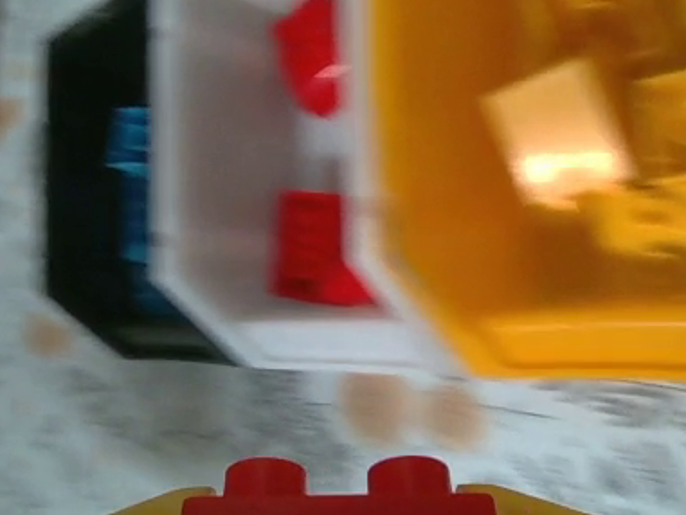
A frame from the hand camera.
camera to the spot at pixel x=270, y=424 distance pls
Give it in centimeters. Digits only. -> 36.0
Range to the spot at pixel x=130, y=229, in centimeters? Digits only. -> 38.1
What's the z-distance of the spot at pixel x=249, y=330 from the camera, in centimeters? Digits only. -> 30.2
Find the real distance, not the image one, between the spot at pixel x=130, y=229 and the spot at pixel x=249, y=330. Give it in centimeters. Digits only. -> 11.8
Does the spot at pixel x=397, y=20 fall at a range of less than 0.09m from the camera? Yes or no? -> No
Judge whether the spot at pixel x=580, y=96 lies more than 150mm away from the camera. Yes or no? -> Yes
